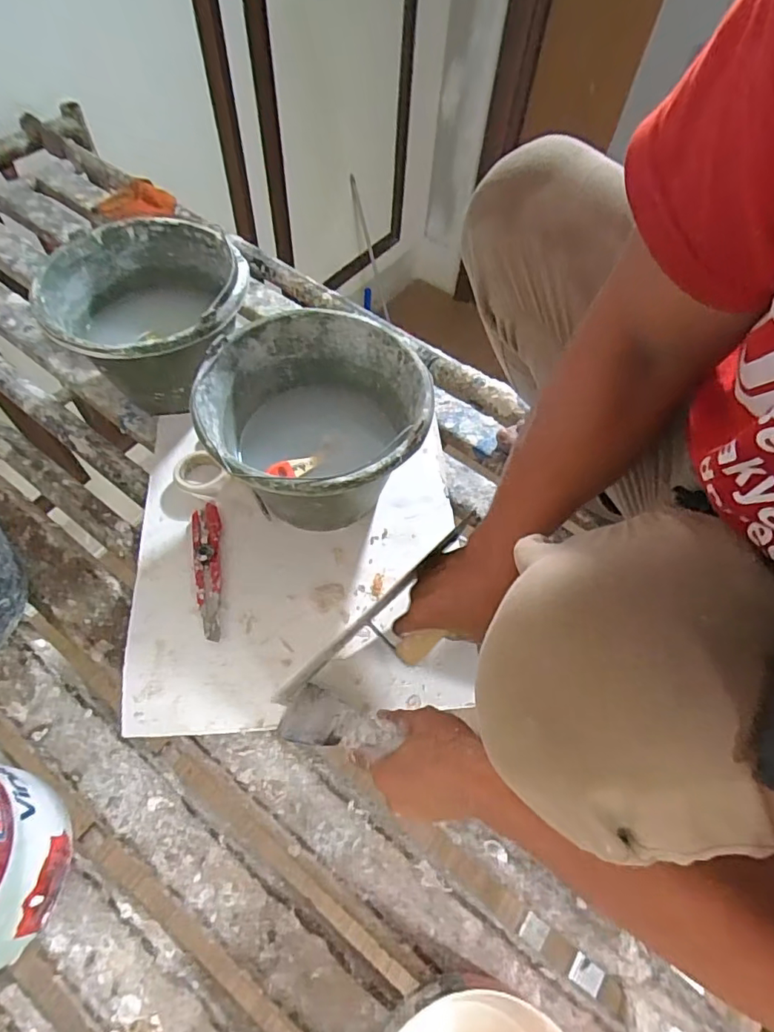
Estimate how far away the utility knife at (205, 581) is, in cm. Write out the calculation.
Opposite edges: (206, 502), (206, 638)
Physical size parallel to the image plane ≈ 16.1 cm
Size in the image = 638 − 502 = 136 px
Focal length ≈ 540 px
Distance from the camera = focal length × physical size ÷ size in the image = 540 × 16.1 ÷ 136 = 63.9 cm
